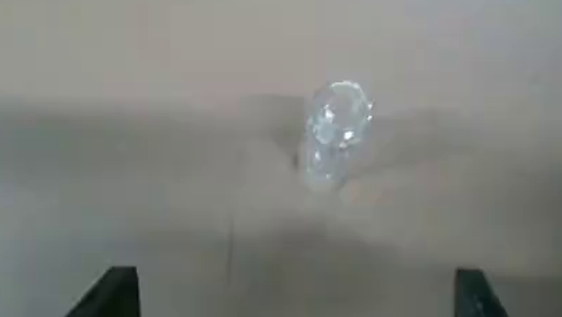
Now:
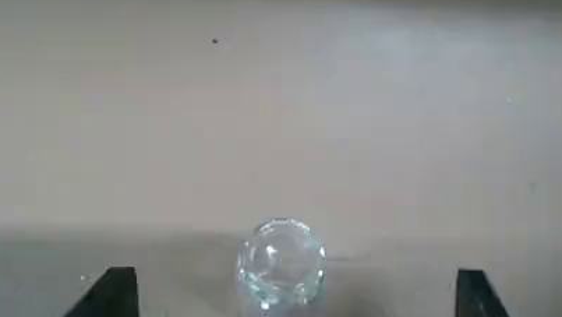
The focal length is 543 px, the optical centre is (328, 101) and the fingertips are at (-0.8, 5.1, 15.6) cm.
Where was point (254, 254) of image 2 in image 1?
[318, 105]
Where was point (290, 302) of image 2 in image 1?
[343, 141]
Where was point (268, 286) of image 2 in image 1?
[323, 133]
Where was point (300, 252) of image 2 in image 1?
[353, 105]
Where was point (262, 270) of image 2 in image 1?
[319, 120]
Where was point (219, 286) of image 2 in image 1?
[280, 133]
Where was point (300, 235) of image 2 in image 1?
[355, 93]
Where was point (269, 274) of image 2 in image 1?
[325, 124]
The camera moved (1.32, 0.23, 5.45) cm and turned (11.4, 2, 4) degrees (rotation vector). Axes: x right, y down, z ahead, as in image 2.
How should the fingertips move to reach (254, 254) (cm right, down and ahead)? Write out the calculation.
Same point in image 1: (318, 105)
Lens distortion: small
Without the rotation = (318, 105) rotated by (-11.4, -2, -4) degrees = (303, 216)
Shift in x = 303 - 254 = 49 px
Pixels from centre = 303 - 328 = -25 px
Depth = (focal length * move right - pixels from centre * move ahead) / shift = (543 * 1.32 - (-25) * 5.45) / 49 = (716.76 - (-136.25)) / 49 = 853.01 / 49 = 17.4 cm
Right of the camera = (x - centre x) * depth / focal length = (254 - 328) * 17.4 / 543 = -2.4 cm
Down from the camera = (y - centre y) * depth / focal length = (254 - 101) * 17.4 / 543 = 4.9 cm
From the fingertips = (right, down, depth) - fingertips = (-2.4, 4.9, 17.4) - (-0.8, 5.1, 15.6) = (-1.6, -0.2, 1.8) cm
Would the fingertips close on that exact spot? no
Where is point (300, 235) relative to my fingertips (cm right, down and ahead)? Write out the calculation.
Same point in image 1: (355, 93)
Lens distortion: small
Without the rotation = (355, 93) rotated by (-11.4, -2, -4) degrees = (339, 201)
Shift in x = 339 - 300 = 39 px
Pixels from centre = 339 - 328 = 11 px
Depth = (focal length * move right - pixels from centre * move ahead) / shift = (543 * 1.32 - 11 * 5.45) / 39 = (716.76 - 59.95) / 39 = 656.81 / 39 = 16.8 cm
Right of the camera = (x - centre x) * depth / focal length = (300 - 328) * 16.8 / 543 = -0.9 cm
Down from the camera = (y - centre y) * depth / focal length = (235 - 101) * 16.8 / 543 = 4.1 cm
From the fingertips = (right, down, depth) - fingertips = (-0.9, 4.1, 16.8) - (-0.8, 5.1, 15.6) = (-0.1, -1.0, 1.2) cm
Would the fingertips close on that exact spot? maybe
